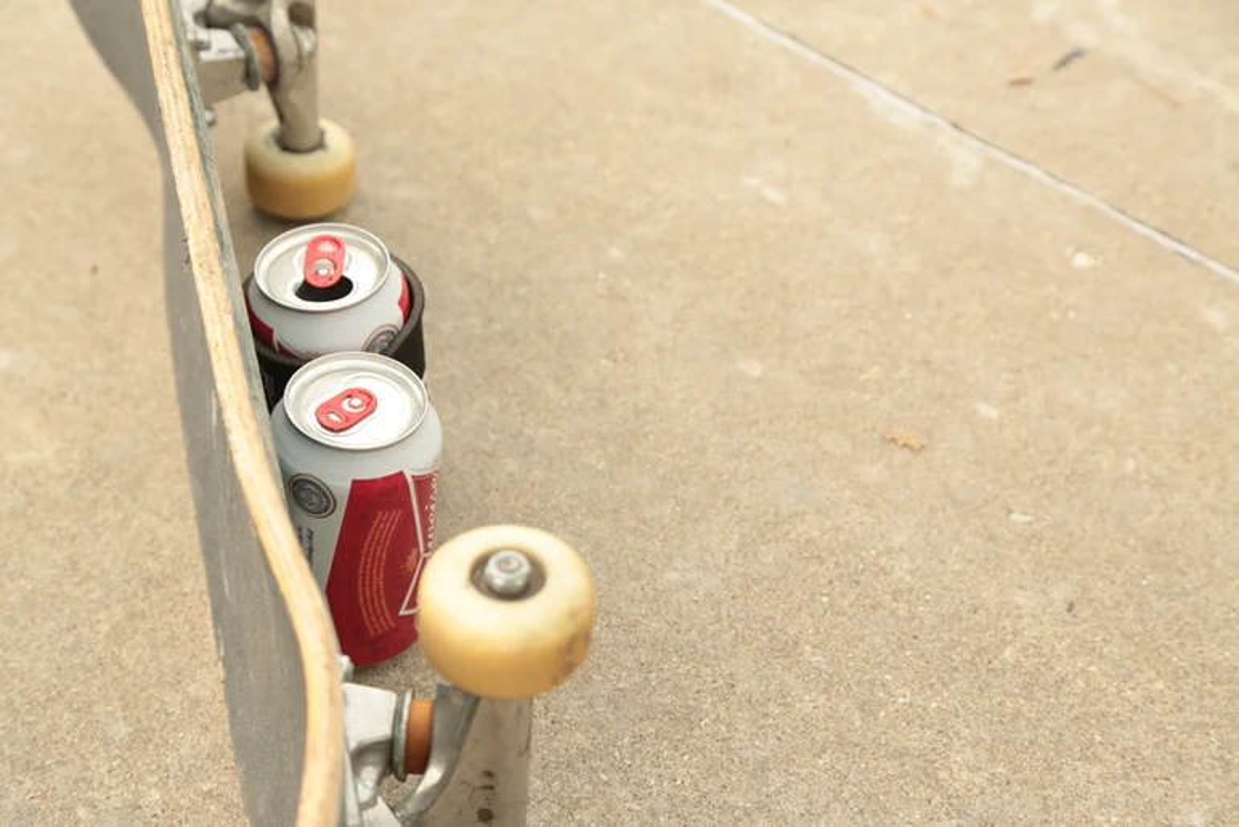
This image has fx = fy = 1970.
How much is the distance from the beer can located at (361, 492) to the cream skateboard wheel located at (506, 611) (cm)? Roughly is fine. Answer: 16 centimeters.
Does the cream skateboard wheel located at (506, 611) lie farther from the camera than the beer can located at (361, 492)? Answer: No.
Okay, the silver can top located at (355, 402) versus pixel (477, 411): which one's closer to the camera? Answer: The silver can top located at (355, 402).
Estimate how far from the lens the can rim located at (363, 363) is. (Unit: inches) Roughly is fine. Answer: 29 inches.
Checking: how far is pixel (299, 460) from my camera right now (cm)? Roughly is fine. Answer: 72 centimeters.
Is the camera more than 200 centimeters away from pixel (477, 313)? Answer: No.
